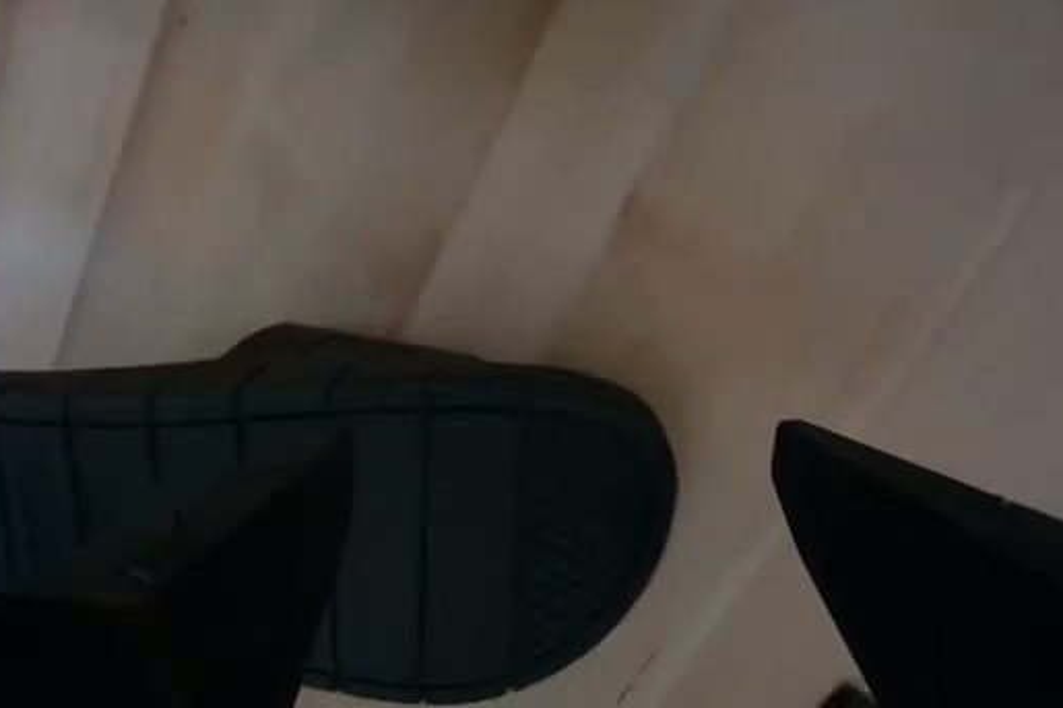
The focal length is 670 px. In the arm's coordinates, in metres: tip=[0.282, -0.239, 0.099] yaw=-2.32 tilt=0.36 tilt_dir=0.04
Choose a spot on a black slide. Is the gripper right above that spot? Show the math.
Black slide: at (17, 463)
Going straight down, the gripper lands at: (615, 385)
Error right in the image ≈ -0.168 m
Error up in the image ≈ -0.024 m
Image right, in the arm's axes = (cos(yaw), sin(yaw)) = (cos(-2.32), sin(-2.32)) = (-0.681, -0.732)
Image up, in the arm's axes = (-sin(yaw), cos(yaw)) = (0.732, -0.681)
Move = error right × image right + error up × image up = -0.168 × (-0.681, -0.732) + (-0.024) × (0.732, -0.681) = (0.097, 0.139) m
New position = tip + move = (0.282, -0.239) + (0.097, 0.139) = (0.379, -0.100) m
Distance to move = √(0.097² + 0.139²) = 0.169 m
Lined up (within 0.02 m)? 0.169 ≥ 0.02, so no
